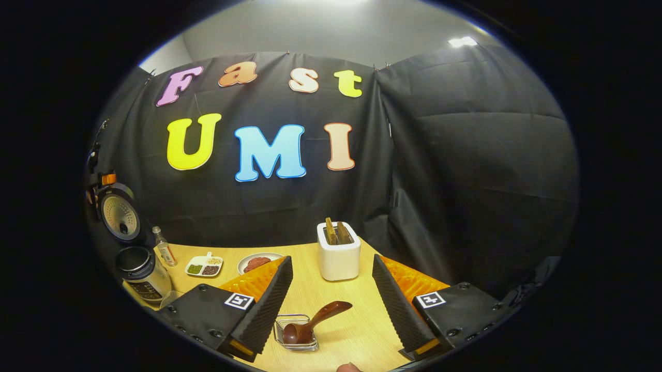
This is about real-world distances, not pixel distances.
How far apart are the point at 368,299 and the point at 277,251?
45.3 centimetres

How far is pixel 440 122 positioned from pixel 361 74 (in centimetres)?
78.0

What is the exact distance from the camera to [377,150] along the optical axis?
98.8 centimetres

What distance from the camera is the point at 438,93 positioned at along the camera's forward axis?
58.3cm

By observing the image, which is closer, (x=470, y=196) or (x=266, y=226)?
(x=470, y=196)

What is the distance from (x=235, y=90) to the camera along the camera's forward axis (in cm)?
64.8

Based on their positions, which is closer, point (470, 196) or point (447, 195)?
point (470, 196)

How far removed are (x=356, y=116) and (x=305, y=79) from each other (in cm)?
43.2

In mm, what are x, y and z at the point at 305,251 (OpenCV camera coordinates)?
(-113, 305, 664)

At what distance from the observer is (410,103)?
0.772 m

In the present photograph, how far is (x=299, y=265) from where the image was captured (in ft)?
1.816

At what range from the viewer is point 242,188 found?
740mm

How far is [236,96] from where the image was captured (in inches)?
25.89

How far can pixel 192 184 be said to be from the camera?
2.014 feet

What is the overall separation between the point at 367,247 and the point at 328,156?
1.900ft

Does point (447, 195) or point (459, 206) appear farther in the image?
point (447, 195)

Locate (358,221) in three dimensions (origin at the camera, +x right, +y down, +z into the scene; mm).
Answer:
(170, 233, 1027)
